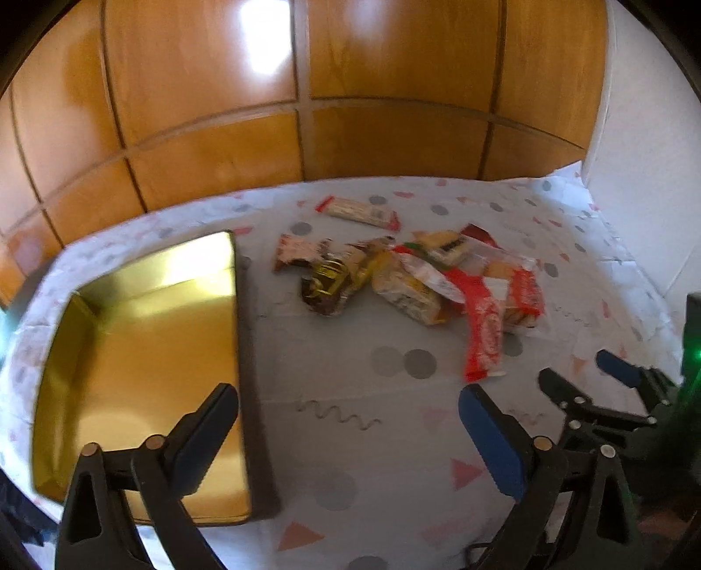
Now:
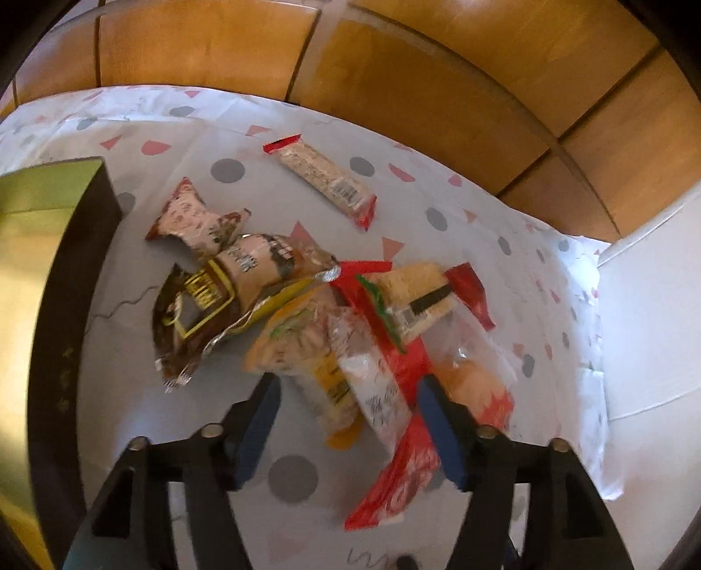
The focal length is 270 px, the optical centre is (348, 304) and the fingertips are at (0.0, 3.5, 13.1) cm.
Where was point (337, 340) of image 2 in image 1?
[408, 264]
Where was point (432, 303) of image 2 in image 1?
[455, 245]
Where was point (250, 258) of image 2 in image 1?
[347, 252]
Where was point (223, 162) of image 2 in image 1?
[295, 225]
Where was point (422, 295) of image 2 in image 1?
[447, 243]
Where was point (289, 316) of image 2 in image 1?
[380, 270]
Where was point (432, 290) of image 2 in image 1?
[453, 240]
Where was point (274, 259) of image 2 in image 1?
[359, 248]
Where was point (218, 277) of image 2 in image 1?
[334, 263]
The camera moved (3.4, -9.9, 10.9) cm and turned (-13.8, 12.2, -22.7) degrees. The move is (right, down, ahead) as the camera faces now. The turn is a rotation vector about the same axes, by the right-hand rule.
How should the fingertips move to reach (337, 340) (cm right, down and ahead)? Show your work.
Match in image 1: (408, 264)
Lens distortion: small
With the camera's turn undone = (408, 264) rotated by (13.8, -12.2, 22.7) degrees = (376, 214)
Parallax in y = 214 - 340 = -126 px
Pixels from centre = 214 - 304 = -90 px
Depth = (focal length * move down - pixels from centre * move ahead) / parallax = (270 * (-9.9) - (-90) * 10.9) / (-126) = (-2673 - (-981)) / (-126) = -1692 / (-126) = 13.4 cm
Right of the camera = (x - centre x) * depth / focal length = (337 - 348) * 13.4 / 270 = -0.5 cm
Down from the camera = (y - centre y) * depth / focal length = (340 - 304) * 13.4 / 270 = 1.8 cm
Offset = (right, down, depth) - fingertips = (-0.5, 1.8, 13.4) - (0.0, 3.5, 13.1) = (-0.5, -1.7, 0.3) cm
Is that point where the fingertips would close? maybe
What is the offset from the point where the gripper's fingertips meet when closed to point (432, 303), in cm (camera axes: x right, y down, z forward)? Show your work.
Match in image 1: (455, 245)
Lens distortion: small
With the camera's turn undone = (455, 245) rotated by (13.8, -12.2, 22.7) degrees = (425, 216)
Parallax in y = 216 - 303 = -87 px
Pixels from centre = 216 - 304 = -88 px
Depth = (focal length * move down - pixels from centre * move ahead) / parallax = (270 * (-9.9) - (-88) * 10.9) / (-87) = (-2673 - (-959.2)) / (-87) = -1713.8 / (-87) = 19.7 cm
Right of the camera ≈ 6.3 cm
Down from the camera ≈ -0.1 cm
Offset = (right, down, depth) - fingertips = (6.3, -0.1, 19.7) - (0.0, 3.5, 13.1) = (6.3, -3.6, 6.6) cm
Is that point where the fingertips would close? no
